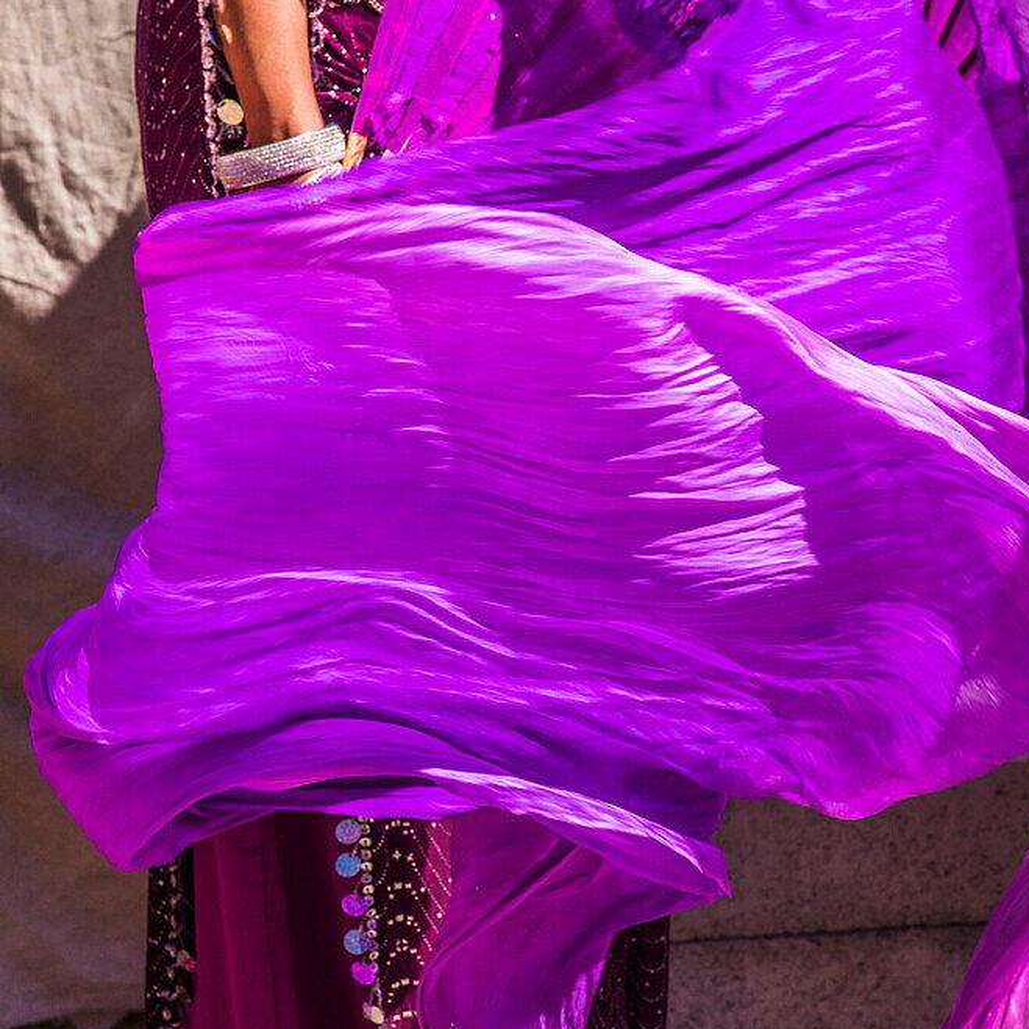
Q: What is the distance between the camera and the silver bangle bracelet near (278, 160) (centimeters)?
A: 164.0 cm
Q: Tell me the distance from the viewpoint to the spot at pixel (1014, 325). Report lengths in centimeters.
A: 163.7 cm
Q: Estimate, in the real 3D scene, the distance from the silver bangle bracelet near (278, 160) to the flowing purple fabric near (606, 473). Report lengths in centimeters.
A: 27.7 cm
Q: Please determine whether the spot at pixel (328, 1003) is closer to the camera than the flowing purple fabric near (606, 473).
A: no
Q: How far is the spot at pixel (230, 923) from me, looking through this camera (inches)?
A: 72.6 in
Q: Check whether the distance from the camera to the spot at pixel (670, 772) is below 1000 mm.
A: no
